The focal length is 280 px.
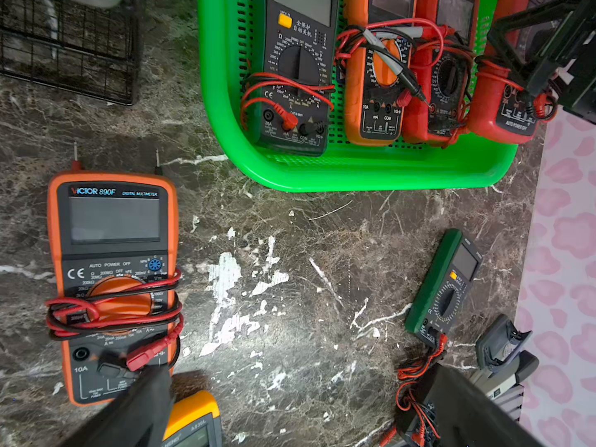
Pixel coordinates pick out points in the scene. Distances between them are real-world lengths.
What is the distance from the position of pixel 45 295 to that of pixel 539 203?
873 millimetres

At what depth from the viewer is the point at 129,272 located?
212mm

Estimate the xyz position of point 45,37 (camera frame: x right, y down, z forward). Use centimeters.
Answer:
(-18.5, -12.8, 20.7)

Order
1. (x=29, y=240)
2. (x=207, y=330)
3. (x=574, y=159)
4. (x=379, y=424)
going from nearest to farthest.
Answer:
(x=29, y=240) < (x=207, y=330) < (x=379, y=424) < (x=574, y=159)

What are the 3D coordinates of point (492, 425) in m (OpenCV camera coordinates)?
(0.049, 0.048, 0.069)

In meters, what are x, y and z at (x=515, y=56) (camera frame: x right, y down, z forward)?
(0.180, -0.129, 0.227)

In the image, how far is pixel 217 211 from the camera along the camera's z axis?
0.278 metres

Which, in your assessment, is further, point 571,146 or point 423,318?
point 571,146

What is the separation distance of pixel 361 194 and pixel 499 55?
18.2cm

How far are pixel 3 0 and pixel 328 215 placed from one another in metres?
0.311

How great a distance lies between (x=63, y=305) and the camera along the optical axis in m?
0.194

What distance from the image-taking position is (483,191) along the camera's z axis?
47.9 cm

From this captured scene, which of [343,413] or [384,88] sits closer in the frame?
[384,88]

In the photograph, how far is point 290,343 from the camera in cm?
33.5

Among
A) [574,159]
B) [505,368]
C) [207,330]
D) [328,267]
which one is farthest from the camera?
[574,159]

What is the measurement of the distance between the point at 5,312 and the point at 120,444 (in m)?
0.233

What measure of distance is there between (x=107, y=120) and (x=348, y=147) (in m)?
0.239

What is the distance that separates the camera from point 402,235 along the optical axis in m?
0.401

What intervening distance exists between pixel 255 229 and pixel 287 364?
162 millimetres

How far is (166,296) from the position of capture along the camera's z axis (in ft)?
0.746

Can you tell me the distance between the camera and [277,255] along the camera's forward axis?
0.314 metres

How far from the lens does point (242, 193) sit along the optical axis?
287 mm

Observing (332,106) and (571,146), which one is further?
(571,146)
